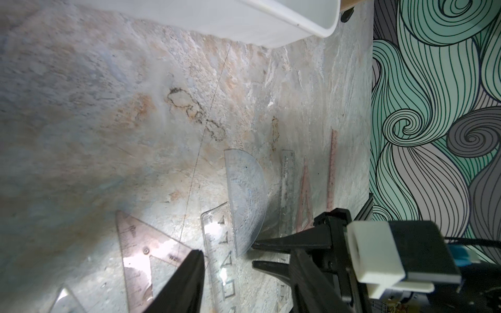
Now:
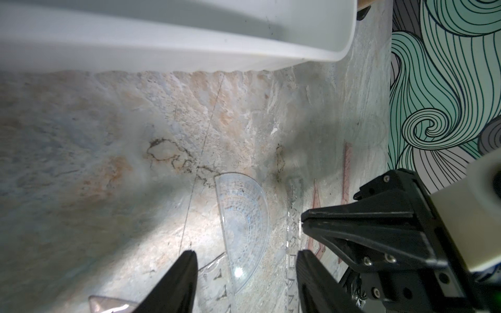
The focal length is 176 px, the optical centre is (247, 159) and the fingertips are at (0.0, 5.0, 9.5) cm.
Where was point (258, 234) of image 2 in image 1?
[255, 194]
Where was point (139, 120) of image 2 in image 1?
[162, 68]
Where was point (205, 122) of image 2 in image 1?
[214, 82]
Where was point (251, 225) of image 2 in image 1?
[249, 184]
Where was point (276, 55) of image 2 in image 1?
[277, 13]
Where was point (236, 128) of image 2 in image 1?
[239, 94]
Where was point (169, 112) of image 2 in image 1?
[186, 67]
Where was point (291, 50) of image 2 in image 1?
[288, 12]
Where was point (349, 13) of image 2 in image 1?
[335, 2]
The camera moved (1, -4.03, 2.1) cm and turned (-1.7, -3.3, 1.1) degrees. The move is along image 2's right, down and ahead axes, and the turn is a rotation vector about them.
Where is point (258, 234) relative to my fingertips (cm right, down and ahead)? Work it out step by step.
Match in image 1: (255, 194)
Lens distortion: small
Without the rotation = (255, 194) rotated by (1.7, 3.3, -1.1) degrees = (266, 188)
Disparity in y = 188 - 234 = -46 px
Pixels from centre = 188 - 159 = 29 px
Depth = (focal length · move down - pixels from centre · move ahead) / disparity = (176 · (-4.03) - 29 · 2.1) / (-46) = (-709.28 - 60.9) / (-46) = -770.18 / (-46) = 16.7 cm
Right of the camera ≈ 1.1 cm
Down from the camera ≈ 6.7 cm
From the fingertips = (right, down, depth) - fingertips = (1.1, 6.7, 16.7) - (0.0, 5.0, 9.5) = (1.1, 1.7, 7.2) cm
Is that point where the fingertips would close? no
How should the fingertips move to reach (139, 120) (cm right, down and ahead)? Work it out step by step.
Match in image 1: (162, 68)
Lens distortion: small
Without the rotation = (162, 68) rotated by (1.7, 3.3, -1.1) degrees = (171, 65)
Disparity in y = 65 - 120 = -55 px
Pixels from centre = 65 - 159 = -94 px
Depth = (focal length · move down - pixels from centre · move ahead) / disparity = (176 · (-4.03) - (-94) · 2.1) / (-55) = (-709.28 - (-197.4)) / (-55) = -511.88 / (-55) = 9.3 cm
Right of the camera ≈ -5.7 cm
Down from the camera ≈ -1.9 cm
From the fingertips = (right, down, depth) - fingertips = (-5.7, -1.9, 9.3) - (0.0, 5.0, 9.5) = (-5.7, -6.9, -0.2) cm
Is that point where the fingertips would close? no
